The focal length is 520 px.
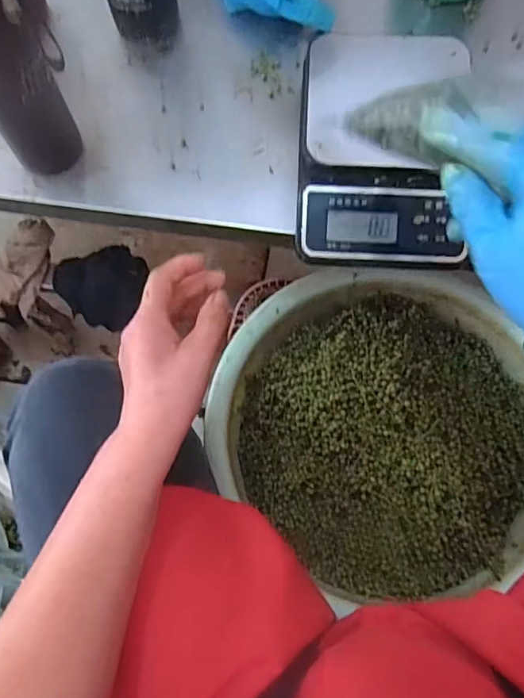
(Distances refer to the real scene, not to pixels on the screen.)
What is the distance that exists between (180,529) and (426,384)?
0.298 meters

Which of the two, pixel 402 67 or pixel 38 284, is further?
pixel 38 284

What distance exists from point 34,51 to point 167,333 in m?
0.253

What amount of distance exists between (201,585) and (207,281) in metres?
0.228

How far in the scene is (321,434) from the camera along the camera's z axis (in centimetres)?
52.6

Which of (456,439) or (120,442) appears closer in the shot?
(120,442)

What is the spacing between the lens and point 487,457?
524mm

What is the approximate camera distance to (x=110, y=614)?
12.23 inches

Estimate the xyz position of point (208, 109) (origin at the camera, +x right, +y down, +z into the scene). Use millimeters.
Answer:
(-53, -236, 528)

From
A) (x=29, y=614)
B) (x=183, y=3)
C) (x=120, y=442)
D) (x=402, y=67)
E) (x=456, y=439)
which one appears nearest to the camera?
(x=29, y=614)

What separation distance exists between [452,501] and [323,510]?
0.127 metres

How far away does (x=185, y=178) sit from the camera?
500mm

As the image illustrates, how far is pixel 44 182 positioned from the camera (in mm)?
504

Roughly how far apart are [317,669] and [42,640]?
0.195 m

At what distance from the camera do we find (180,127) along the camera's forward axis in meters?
0.521

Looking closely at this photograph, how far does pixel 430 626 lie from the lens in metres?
0.416

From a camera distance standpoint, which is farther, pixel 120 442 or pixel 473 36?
pixel 473 36

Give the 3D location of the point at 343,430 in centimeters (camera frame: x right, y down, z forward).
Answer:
(8.2, 8.3, 51.4)

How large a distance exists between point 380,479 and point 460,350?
0.616ft

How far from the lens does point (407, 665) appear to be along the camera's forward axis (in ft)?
1.206

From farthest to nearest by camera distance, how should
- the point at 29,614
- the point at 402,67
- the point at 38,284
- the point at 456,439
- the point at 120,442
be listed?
the point at 38,284, the point at 456,439, the point at 402,67, the point at 120,442, the point at 29,614

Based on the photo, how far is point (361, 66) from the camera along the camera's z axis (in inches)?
18.77

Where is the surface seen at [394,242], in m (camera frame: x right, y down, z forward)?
(0.115, -0.091, 0.450)
